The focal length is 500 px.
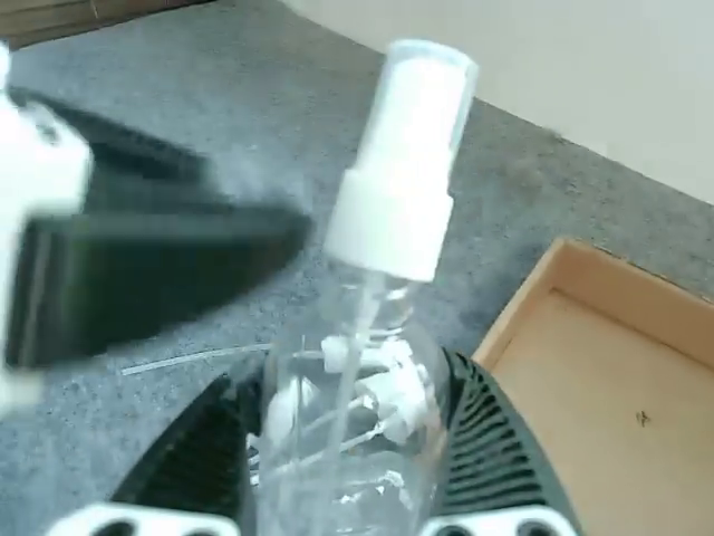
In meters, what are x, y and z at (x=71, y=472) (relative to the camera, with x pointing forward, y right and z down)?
(0.231, -0.137, 0.094)

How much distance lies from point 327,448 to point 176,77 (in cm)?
47.9

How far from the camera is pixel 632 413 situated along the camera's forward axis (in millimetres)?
263

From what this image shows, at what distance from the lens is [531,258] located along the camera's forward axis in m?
0.341

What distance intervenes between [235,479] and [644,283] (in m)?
0.265

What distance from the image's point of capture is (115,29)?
0.555 meters

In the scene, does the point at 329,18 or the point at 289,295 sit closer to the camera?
the point at 289,295

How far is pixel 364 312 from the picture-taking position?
9.7 cm

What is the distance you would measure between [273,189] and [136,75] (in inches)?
8.91

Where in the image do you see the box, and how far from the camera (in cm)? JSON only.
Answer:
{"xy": [602, 370], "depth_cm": 28.1}

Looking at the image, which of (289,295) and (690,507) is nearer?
(690,507)

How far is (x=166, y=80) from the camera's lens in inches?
18.92

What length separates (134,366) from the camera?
0.271 meters

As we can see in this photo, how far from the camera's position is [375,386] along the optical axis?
98 mm

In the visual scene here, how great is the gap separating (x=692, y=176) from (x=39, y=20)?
65.8 centimetres

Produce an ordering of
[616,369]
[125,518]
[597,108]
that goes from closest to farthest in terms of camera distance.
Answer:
[125,518] < [616,369] < [597,108]

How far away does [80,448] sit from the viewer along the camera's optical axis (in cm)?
23.9

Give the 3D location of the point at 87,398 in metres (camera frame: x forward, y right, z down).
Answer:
(0.257, -0.144, 0.066)

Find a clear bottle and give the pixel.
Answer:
[357,448]
